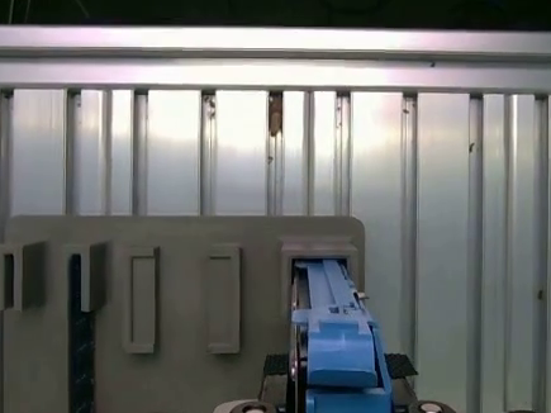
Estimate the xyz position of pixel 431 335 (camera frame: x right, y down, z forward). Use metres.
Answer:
(0.093, 0.077, 0.298)

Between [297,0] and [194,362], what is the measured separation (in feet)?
3.234

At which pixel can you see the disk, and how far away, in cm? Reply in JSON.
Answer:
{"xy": [336, 383], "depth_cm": 12.8}

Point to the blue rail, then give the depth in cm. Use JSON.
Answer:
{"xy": [336, 356], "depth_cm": 13.1}

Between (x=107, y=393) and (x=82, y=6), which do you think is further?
(x=82, y=6)

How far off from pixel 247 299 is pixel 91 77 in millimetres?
160

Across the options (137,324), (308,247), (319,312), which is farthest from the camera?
(137,324)

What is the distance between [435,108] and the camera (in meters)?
0.294

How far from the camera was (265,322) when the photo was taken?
0.954 feet

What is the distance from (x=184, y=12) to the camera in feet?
3.669

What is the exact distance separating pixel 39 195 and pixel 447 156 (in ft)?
0.798

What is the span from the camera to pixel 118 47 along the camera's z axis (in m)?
0.298

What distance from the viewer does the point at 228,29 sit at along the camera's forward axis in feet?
0.971

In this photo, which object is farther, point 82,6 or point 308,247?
point 82,6

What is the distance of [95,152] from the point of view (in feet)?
0.990

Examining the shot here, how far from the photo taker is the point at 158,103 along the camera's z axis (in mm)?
299

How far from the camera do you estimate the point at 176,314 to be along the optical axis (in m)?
0.293

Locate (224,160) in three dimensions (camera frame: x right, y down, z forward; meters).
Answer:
(-0.030, -0.028, 0.299)

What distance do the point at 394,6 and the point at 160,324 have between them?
1.012 meters
